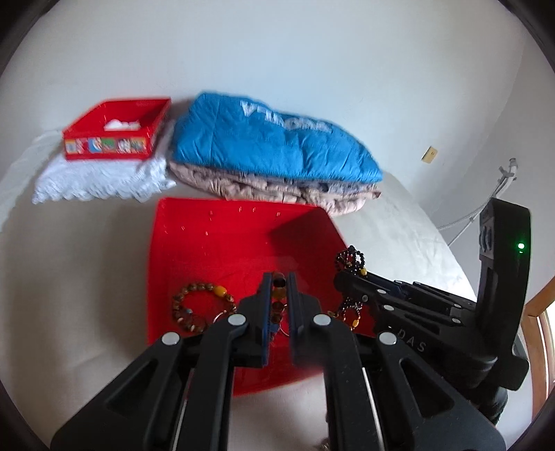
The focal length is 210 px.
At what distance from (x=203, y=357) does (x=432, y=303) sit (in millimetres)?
176

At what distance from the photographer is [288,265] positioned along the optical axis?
323mm

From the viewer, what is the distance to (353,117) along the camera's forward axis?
2.118 feet

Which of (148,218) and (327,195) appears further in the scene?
(327,195)

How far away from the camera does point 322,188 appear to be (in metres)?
0.44

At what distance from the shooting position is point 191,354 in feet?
0.20

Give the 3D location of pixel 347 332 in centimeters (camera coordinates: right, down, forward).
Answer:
(2.5, 3.9, 6.9)

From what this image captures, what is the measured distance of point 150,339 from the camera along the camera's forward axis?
5.26 inches

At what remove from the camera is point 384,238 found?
0.46 meters

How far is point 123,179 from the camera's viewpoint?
11.67 inches

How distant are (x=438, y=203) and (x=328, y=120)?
1.14m

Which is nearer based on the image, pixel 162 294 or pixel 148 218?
pixel 162 294

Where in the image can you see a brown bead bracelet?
(278, 302)

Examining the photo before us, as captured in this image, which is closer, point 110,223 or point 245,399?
point 245,399

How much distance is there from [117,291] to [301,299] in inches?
9.42

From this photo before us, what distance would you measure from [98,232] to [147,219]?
0.09m

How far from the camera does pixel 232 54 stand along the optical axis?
418mm

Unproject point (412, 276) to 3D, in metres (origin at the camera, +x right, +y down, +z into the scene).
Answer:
(0.301, 0.109, 0.404)
